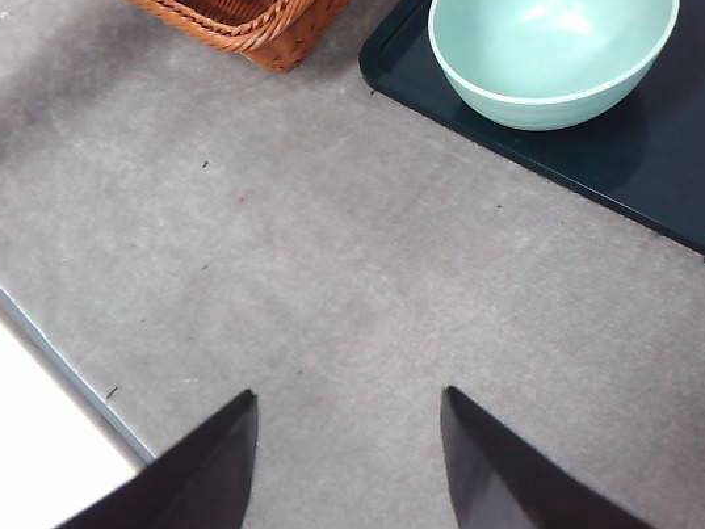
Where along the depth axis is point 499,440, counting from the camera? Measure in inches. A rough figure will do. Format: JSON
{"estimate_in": 4}
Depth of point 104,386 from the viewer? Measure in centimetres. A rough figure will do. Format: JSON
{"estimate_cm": 35}
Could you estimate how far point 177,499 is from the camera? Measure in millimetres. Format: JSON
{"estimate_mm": 80}
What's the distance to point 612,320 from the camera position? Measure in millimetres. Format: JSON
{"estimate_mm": 291}
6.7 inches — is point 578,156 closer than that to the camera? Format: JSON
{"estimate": false}
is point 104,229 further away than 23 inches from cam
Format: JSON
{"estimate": false}
